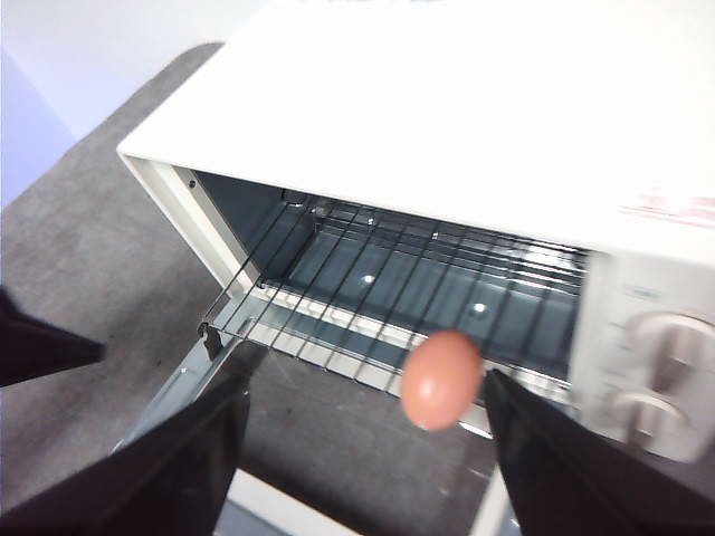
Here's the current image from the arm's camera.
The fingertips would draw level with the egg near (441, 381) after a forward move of 0.145 meters.
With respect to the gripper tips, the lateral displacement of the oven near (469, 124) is 0.051 meters right.
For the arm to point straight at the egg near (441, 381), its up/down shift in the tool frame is 0.096 meters down.
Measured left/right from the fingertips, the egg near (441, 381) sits 0.043 meters right.
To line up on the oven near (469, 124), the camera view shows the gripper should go up.
